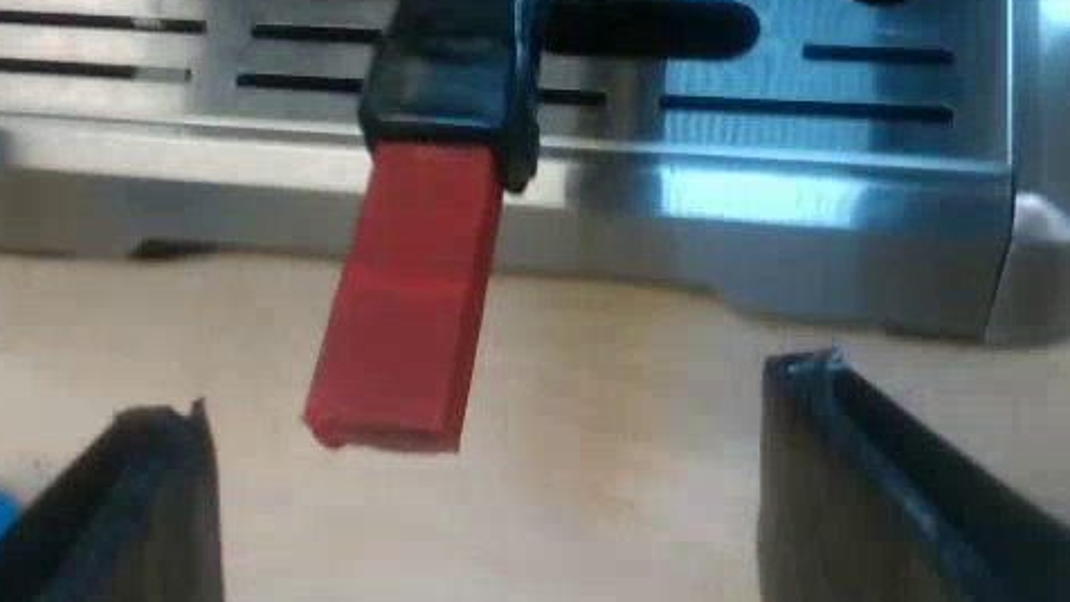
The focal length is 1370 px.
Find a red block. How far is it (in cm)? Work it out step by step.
Location: (403, 331)
Opposite edges: (379, 446), (435, 145)
Apparent size = sqrt((435 - 379)^2 + (446 - 145)^2) = 306 px
True size ≈ 4.8 cm
Distance from the camera = focal length * true size / apparent size = 1370 * 4.8 / 306 = 21.5 cm
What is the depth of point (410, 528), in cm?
34.8
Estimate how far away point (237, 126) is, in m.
0.351
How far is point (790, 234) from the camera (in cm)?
31.6
